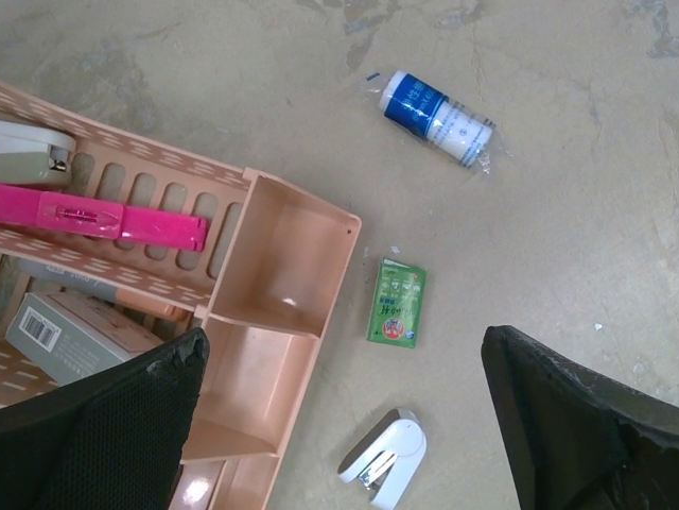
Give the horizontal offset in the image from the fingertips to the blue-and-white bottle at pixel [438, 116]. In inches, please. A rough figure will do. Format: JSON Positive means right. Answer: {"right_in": 2}
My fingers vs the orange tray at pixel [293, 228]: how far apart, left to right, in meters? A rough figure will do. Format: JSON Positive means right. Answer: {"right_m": -0.05}
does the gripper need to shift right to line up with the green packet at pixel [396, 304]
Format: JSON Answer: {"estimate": true}
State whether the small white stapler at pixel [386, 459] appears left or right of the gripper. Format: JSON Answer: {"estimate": "right"}
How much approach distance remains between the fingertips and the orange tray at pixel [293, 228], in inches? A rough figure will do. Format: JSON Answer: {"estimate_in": 6}
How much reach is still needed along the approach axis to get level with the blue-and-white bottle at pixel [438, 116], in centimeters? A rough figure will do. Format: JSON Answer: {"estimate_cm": 20}
